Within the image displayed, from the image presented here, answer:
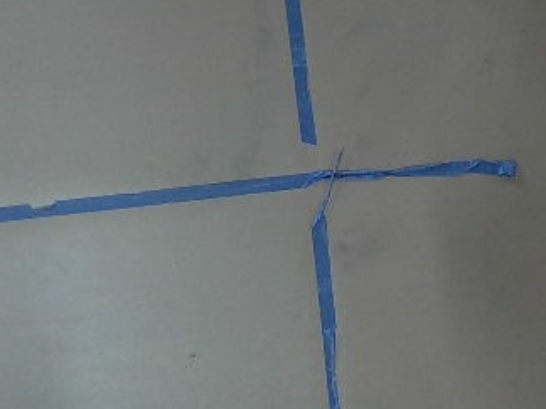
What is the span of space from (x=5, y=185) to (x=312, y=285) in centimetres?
21.6

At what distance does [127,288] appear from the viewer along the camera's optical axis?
535 mm

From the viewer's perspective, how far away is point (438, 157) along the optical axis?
20.45 inches

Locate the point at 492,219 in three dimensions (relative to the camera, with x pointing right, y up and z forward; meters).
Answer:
(0.148, -0.010, 0.521)

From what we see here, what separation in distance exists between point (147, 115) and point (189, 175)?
49 mm

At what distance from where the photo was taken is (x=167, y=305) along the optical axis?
0.535m

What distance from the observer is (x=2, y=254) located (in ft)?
1.762

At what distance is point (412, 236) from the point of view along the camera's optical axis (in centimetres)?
52.4

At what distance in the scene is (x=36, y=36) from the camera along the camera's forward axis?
0.524 meters

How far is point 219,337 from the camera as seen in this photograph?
21.08 inches

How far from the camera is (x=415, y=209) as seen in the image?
52.3 cm

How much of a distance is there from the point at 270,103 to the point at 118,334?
186mm

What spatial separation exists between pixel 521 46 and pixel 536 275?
0.506 ft

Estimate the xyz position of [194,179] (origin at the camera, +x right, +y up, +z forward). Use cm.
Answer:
(-5.2, 1.7, 52.8)

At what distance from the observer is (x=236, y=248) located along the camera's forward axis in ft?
1.740

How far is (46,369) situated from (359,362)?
21.1cm

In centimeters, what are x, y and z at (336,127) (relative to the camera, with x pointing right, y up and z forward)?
(4.2, 5.2, 52.1)
